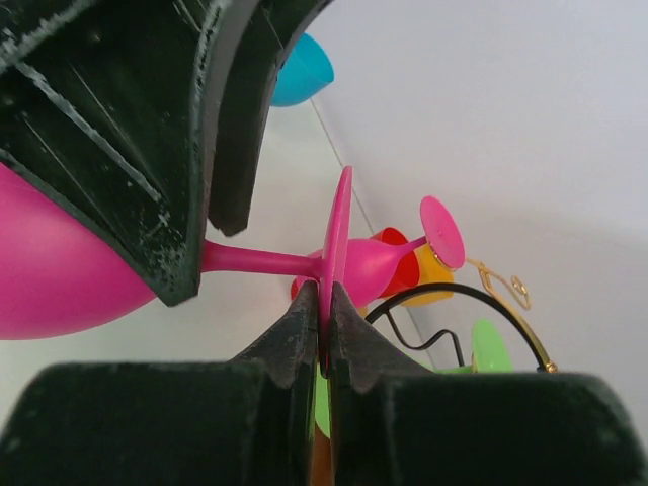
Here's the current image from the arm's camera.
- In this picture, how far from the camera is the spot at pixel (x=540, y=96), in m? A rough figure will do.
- 0.62 m
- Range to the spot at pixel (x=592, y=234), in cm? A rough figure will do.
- 62 cm
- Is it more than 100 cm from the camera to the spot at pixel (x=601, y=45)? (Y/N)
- N
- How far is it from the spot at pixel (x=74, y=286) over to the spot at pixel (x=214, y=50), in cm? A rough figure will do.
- 9 cm
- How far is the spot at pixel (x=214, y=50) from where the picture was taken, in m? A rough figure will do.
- 0.09 m
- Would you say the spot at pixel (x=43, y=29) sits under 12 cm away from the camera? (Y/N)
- Y
